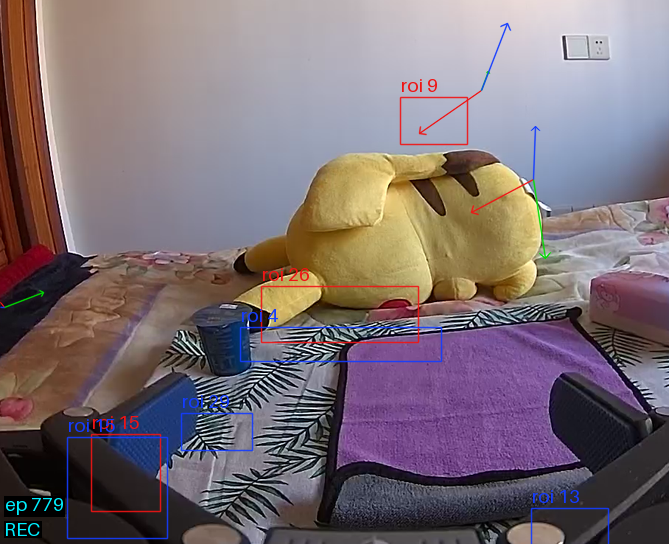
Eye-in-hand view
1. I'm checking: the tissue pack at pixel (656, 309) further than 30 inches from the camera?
no
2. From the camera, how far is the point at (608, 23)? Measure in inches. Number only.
55.5
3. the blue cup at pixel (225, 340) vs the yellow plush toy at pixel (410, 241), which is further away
yellow plush toy
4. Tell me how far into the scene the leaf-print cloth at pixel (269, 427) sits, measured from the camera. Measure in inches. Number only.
19.3
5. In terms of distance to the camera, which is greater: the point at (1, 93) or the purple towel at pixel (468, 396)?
point at (1, 93)
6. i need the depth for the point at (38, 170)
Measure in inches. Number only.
61.2
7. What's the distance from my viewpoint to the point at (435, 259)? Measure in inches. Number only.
30.8
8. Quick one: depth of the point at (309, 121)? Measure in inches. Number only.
62.1
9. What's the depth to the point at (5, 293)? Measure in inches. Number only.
31.3
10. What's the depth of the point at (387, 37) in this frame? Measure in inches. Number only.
58.5
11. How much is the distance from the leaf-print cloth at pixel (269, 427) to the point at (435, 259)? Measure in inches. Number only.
15.4
